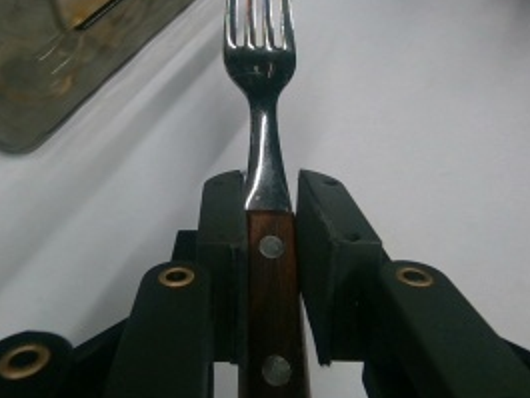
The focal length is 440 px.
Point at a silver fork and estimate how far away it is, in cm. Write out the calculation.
Location: (261, 55)
Opposite edges: (231, 76), (291, 76)
Apparent size = 291 − 231 = 60 px
Physical size ≈ 1.9 cm
Depth = focal length × physical size ÷ apparent size = 440 × 1.9 ÷ 60 = 13.9 cm
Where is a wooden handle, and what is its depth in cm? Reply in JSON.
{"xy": [273, 365], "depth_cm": 7.9}
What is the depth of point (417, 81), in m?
0.195
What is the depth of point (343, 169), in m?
0.166
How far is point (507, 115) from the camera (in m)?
0.188
